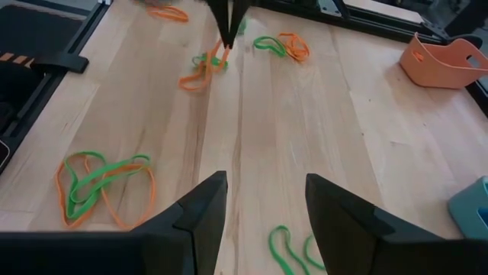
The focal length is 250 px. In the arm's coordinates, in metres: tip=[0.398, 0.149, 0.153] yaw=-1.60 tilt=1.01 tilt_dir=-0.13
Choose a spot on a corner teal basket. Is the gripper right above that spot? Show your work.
Corner teal basket: at (468, 203)
Where the gripper would land: (230, 256)
Gap right in the picture: about 0.288 m
Gap up in the picture: about 0.065 m
Picture right, in the arm's axes = (cos(yaw), sin(yaw)) = (cos(-1.60), sin(-1.60)) = (-0.029, -1.000)
Picture up, in the arm's axes = (-sin(yaw), cos(yaw)) = (1.000, -0.029)
Move = gap right * picture right + gap up * picture up = 0.288 * (-0.029, -1.000) + 0.065 * (1.000, -0.029) = (0.057, -0.290) m
Target = tip + move = (0.398, 0.149) + (0.057, -0.290) = (0.455, -0.141) m
Length of the move = sqrt(0.057^2 + (-0.290)^2) = 0.296 m
Lined up (within 0.02 m)? 0.296 >= 0.02, so no
